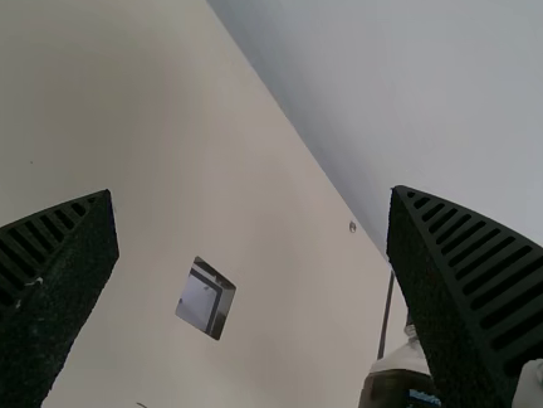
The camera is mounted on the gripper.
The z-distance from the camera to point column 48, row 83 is 0.297 m.
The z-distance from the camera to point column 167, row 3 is 0.374 m.
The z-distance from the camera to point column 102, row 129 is 0.327 m.
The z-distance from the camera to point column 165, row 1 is 0.372 m.
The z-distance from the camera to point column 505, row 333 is 0.081 m.
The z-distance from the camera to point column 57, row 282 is 0.103 m.
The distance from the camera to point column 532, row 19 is 0.392 m.
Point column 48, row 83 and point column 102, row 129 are 0.044 m apart.
